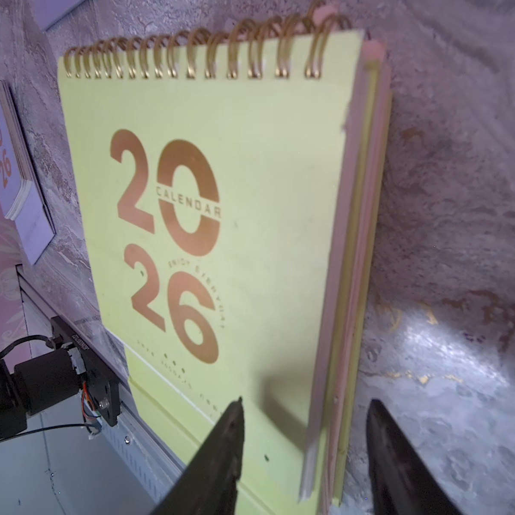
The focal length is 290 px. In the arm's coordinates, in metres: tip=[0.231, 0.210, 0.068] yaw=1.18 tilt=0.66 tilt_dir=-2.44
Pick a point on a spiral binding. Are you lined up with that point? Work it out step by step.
Spiral binding: pixel (96, 59)
Going straight down, the gripper lands at: (305, 414)
Offset right in the picture ~ -0.092 m
Offset up in the picture ~ 0.117 m
Picture right, in the arm's axes = (cos(yaw), sin(yaw)) = (cos(1.18), sin(1.18)) = (0.381, 0.925)
Picture up, in the arm's axes = (-sin(yaw), cos(yaw)) = (-0.925, 0.381)
Move = offset right * picture right + offset up * picture up = -0.092 * (0.381, 0.925) + 0.117 * (-0.925, 0.381) = (-0.143, -0.041) m
Target = tip + move = (0.231, 0.210) + (-0.143, -0.041) = (0.088, 0.169) m
Length of the move = sqrt((-0.143)**2 + (-0.041)**2) = 0.149 m
Lined up (within 0.02 m)? 0.149 >= 0.02, so no
